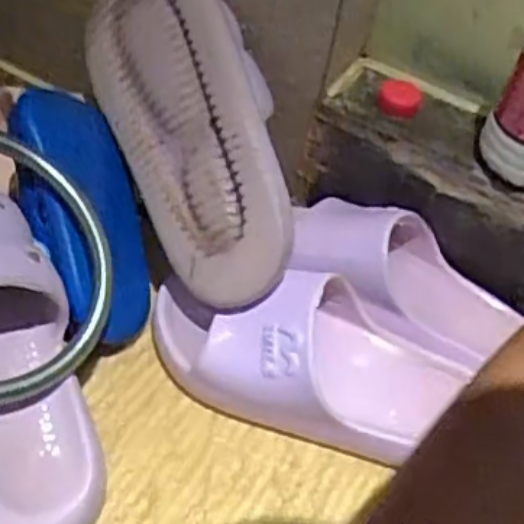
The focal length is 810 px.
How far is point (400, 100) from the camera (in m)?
0.595
